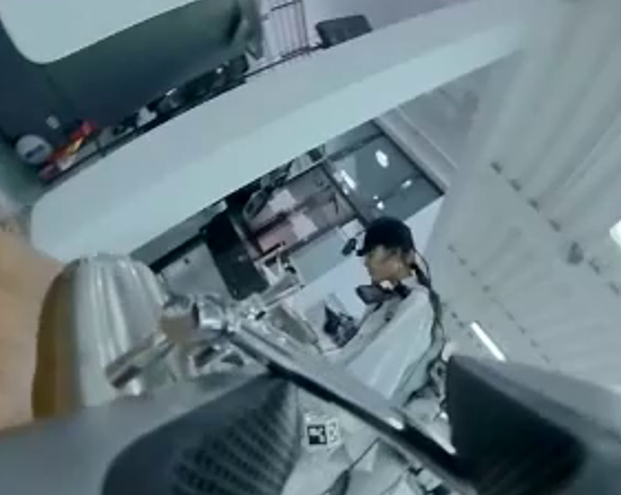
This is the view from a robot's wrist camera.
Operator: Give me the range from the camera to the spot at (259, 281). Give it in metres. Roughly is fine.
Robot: 1.3
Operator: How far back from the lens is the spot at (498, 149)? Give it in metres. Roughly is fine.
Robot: 2.2
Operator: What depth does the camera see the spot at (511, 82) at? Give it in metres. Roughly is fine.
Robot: 1.5
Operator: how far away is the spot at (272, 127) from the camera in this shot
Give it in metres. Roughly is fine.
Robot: 0.9
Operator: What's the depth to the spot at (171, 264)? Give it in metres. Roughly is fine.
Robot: 1.5
